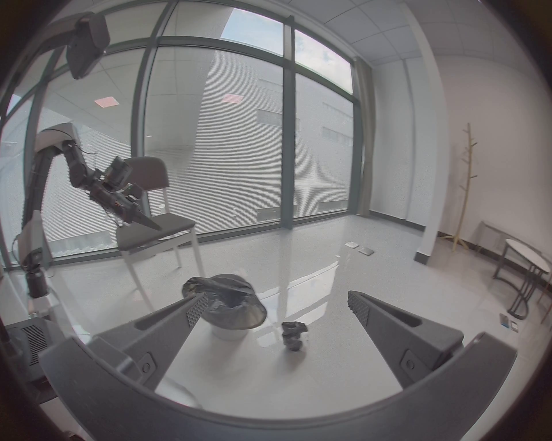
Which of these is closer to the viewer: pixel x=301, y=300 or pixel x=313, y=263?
Pixel x=301, y=300.
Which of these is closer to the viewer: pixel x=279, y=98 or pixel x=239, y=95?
Pixel x=239, y=95.
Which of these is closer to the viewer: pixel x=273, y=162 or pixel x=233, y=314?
Pixel x=233, y=314.
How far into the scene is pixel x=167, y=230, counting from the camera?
56.2 cm.
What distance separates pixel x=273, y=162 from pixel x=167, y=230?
136.9 cm.
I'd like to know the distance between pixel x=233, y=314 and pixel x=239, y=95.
179.8 cm.
